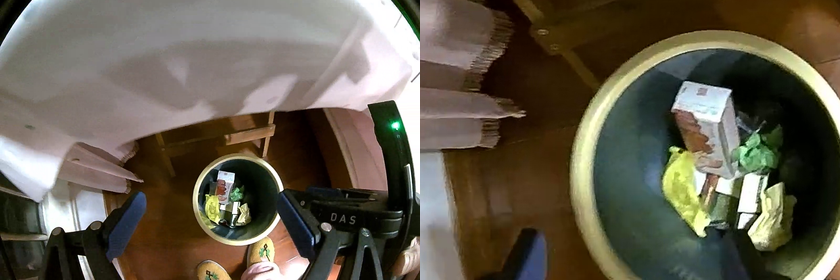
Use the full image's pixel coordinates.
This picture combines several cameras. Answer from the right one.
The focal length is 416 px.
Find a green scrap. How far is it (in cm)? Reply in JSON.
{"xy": [757, 152], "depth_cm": 44.7}
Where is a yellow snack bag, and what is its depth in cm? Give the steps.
Position in the image: (680, 189)
Opposite edges: (670, 147), (692, 230)
Apparent size = sqrt((692 - 670)**2 + (230 - 147)**2) = 86 px
True size ~ 10.7 cm
Depth = focal length * true size / apparent size = 416 * 10.7 / 86 = 51.8 cm
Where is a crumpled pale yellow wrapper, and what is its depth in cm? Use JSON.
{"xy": [777, 220], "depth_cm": 42.6}
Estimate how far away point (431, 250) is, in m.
0.597
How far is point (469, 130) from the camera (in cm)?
59.7
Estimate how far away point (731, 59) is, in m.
0.357
